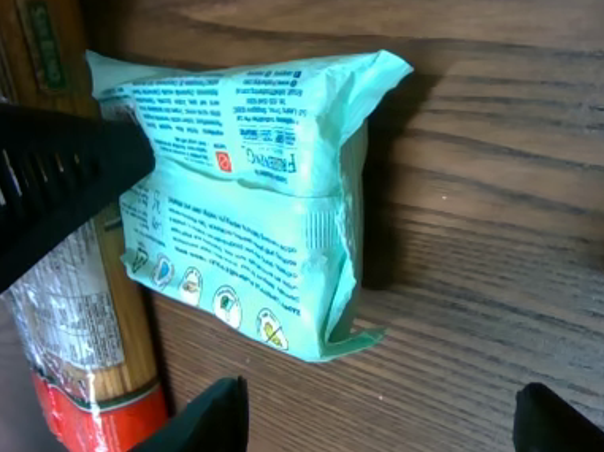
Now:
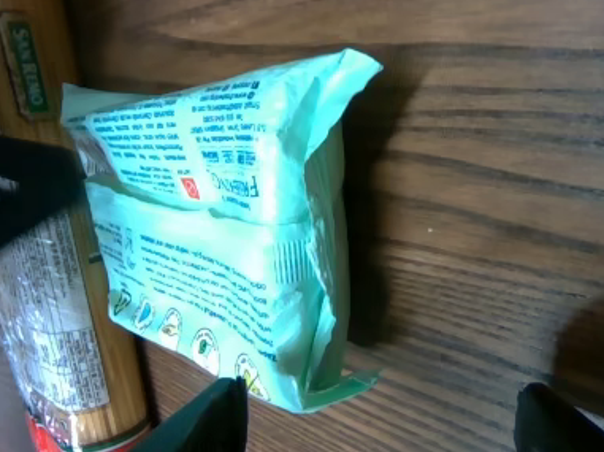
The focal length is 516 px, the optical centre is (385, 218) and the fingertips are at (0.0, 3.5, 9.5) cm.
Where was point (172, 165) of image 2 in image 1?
[208, 139]
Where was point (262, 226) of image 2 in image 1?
[296, 197]
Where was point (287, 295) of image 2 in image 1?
[315, 259]
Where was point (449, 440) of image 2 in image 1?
[454, 375]
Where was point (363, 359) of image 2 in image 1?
[378, 310]
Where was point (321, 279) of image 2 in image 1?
[345, 246]
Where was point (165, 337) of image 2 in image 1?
[186, 293]
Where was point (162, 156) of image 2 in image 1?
[201, 130]
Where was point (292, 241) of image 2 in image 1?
[323, 213]
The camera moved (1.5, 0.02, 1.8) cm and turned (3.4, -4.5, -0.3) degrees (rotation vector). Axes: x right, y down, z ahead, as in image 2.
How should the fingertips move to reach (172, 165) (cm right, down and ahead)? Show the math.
Same point in image 1: (208, 139)
Lens distortion: small
Corrected for the turn = (208, 139) rotated by (-3.4, 4.5, 0.3) degrees = (254, 171)
Disparity in x = 254 - 172 = 82 px
Pixels from centre = 254 - 385 = -131 px
Depth = (focal length × move right - pixels from centre × move ahead) / disparity = (516 × 1.5 - (-131) × 1.8) / 82 = (774 - (-235.8)) / 82 = 1009.8 / 82 = 12.3 cm
Right of the camera = (x - centre x) × depth / focal length = (172 - 385) × 12.3 / 516 = -5.1 cm
Down from the camera = (y - centre y) × depth / focal length = (165 - 218) × 12.3 / 516 = -1.3 cm
From the fingertips = (right, down, depth) - fingertips = (-5.1, -1.3, 12.3) - (0.0, 3.5, 9.5) = (-5.1, -4.8, 2.8) cm
Between the fingers? no
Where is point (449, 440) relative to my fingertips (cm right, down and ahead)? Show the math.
Same point in image 1: (454, 375)
Lens distortion: small
Corrected for the turn = (454, 375) rotated by (-3.4, 4.5, 0.3) degrees = (497, 412)
Disparity in x = 497 - 449 = 48 px
Pixels from centre = 497 - 385 = 112 px
Depth = (focal length × move right - pixels from centre × move ahead) / disparity = (516 × 1.5 - 112 × 1.8) / 48 = (774 - 201.6) / 48 = 572.4 / 48 = 11.9 cm
Right of the camera = (x - centre x) × depth / focal length = (449 - 385) × 11.9 / 516 = 1.5 cm
Down from the camera = (y - centre y) × depth / focal length = (440 - 218) × 11.9 / 516 = 5.1 cm
From the fingertips = (right, down, depth) - fingertips = (1.5, 5.1, 11.9) - (0.0, 3.5, 9.5) = (1.5, 1.6, 2.4) cm
Between the fingers? no
